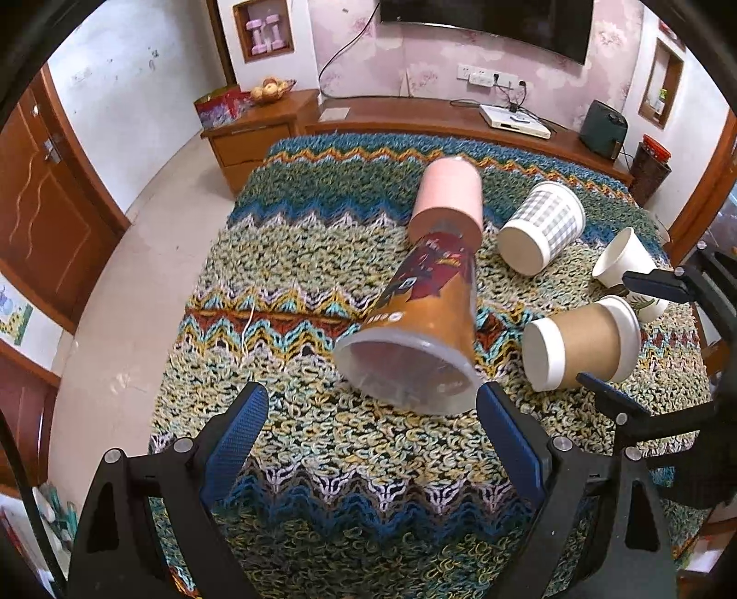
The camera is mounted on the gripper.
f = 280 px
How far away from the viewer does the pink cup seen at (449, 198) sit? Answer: 0.216 m
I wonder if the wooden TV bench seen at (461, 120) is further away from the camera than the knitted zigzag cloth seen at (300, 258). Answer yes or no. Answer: yes
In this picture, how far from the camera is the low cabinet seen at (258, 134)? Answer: 1.009 m
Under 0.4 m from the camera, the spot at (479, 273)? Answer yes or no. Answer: yes
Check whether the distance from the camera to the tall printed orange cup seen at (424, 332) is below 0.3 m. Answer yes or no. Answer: yes
